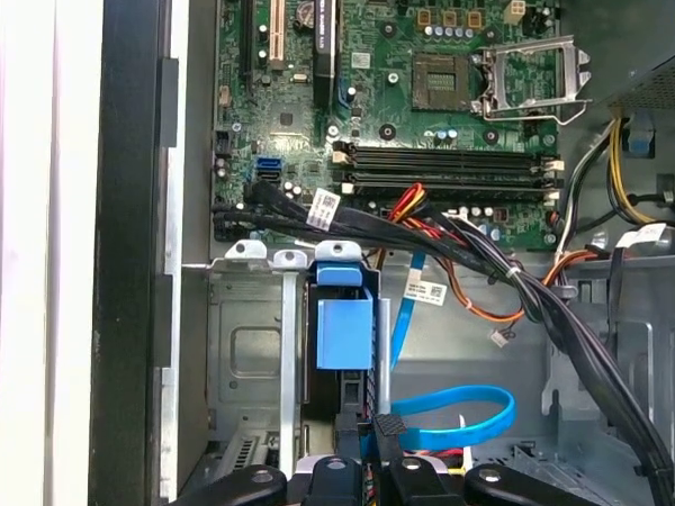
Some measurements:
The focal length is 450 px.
- What's the camera depth reading for the silver cage at (x=244, y=360)? [m] Just the number.
= 0.314
- Quick one: depth of the surface at (x=9, y=130)? [m] Just the number.
= 0.316
- For this image, is the camera closer to the surface at (x=68, y=118) or not, when compared with the surface at (x=282, y=431)?
= no
- Where along the depth axis is the surface at (x=15, y=95), counting from the camera? [m] Just the number.
= 0.318
- i need the depth for the surface at (x=610, y=147)
[m] Just the number.
= 0.308
- Which of these two is further from the camera: the surface at (x=419, y=494), the surface at (x=587, y=373)?
= surface at (x=587, y=373)
- Between the surface at (x=15, y=95) and the silver cage at (x=244, y=360), what's the distance? [m] Just the number.
= 0.251
